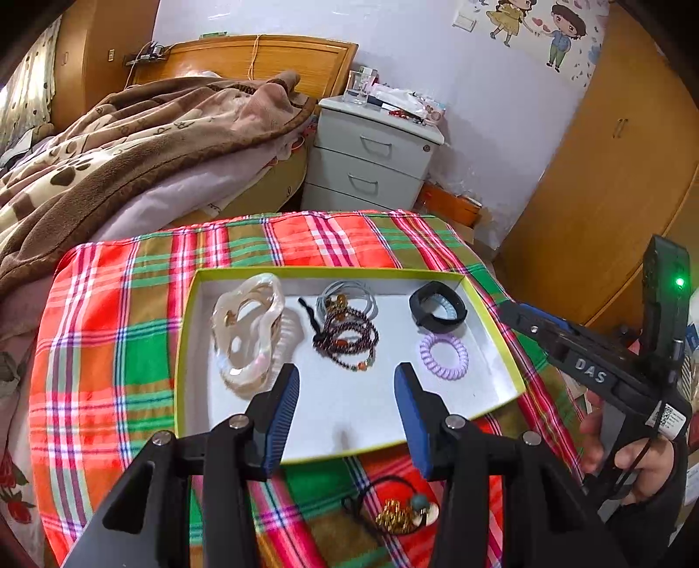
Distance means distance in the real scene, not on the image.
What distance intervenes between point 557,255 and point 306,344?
3.430ft

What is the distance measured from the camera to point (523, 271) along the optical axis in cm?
101.9

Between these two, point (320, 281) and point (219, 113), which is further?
point (219, 113)

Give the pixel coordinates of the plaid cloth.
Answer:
(105, 350)

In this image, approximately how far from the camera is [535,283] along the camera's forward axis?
2.959 ft

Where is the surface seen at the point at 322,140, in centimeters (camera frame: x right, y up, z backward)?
(-7.5, 51.3, -75.3)

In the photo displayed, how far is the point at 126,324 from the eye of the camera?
0.177m

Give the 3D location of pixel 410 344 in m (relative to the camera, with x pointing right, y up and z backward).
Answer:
(0.060, -0.041, -0.242)

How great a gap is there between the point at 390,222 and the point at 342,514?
0.352m

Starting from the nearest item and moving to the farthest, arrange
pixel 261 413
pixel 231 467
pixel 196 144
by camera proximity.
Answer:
pixel 231 467 → pixel 261 413 → pixel 196 144

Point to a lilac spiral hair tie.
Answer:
(443,356)

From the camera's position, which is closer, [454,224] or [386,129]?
[386,129]

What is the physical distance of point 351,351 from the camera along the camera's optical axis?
21.7 cm

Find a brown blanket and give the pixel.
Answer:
[131, 144]

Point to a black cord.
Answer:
(399, 514)

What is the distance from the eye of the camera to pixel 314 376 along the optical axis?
7.83 inches

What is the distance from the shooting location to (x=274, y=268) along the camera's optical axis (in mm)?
220

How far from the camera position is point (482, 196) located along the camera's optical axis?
1164 mm

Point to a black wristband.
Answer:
(436, 308)

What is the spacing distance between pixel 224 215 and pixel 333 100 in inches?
20.24

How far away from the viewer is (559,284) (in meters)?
0.745

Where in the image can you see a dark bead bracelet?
(347,339)

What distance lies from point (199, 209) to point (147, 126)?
518 mm
